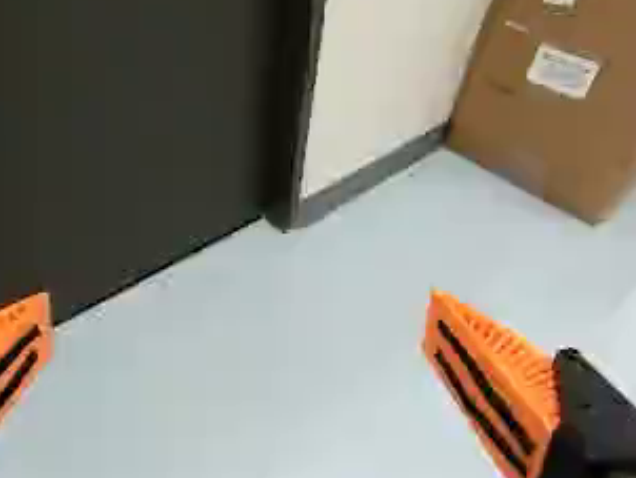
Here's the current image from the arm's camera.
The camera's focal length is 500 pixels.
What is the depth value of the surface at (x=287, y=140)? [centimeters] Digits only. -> 111
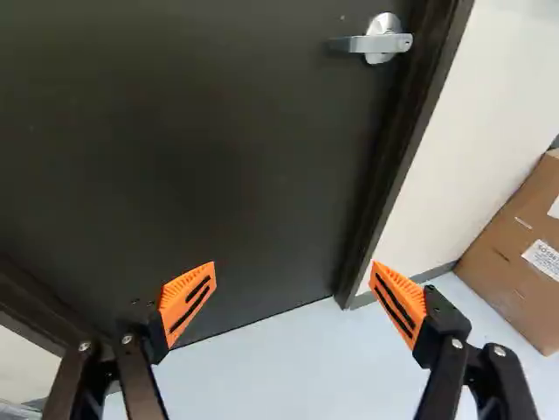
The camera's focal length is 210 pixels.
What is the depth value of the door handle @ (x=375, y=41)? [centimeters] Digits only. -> 34
